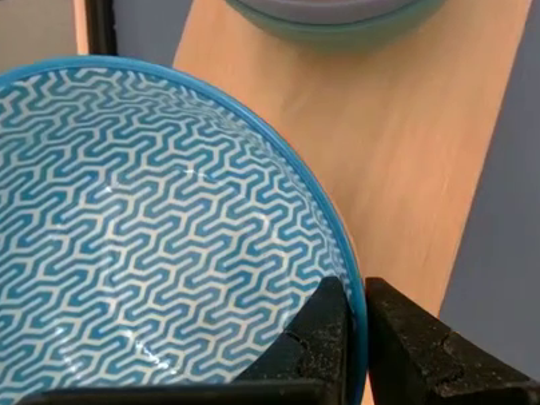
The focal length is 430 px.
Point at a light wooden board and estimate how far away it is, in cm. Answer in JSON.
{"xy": [384, 112], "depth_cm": 24.8}
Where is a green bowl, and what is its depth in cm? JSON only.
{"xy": [369, 32], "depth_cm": 19.6}
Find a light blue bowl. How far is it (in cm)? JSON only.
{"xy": [116, 241], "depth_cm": 14.3}
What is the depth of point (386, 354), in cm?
7.7
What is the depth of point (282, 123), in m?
0.256
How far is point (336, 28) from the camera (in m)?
0.186
